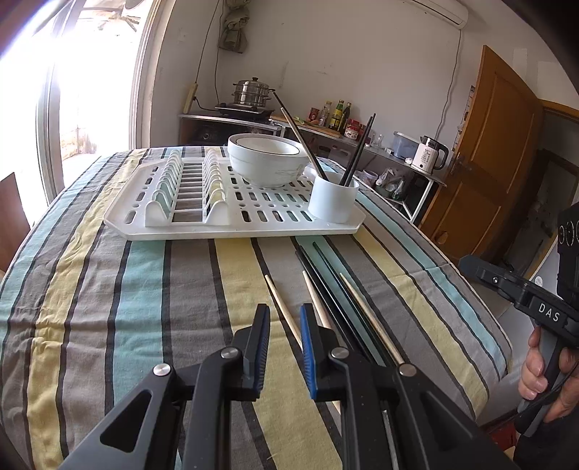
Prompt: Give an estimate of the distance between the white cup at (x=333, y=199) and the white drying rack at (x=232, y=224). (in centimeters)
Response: 14.7 cm

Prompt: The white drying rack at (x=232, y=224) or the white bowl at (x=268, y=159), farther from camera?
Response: the white bowl

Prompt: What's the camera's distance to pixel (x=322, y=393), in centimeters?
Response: 6.5 cm

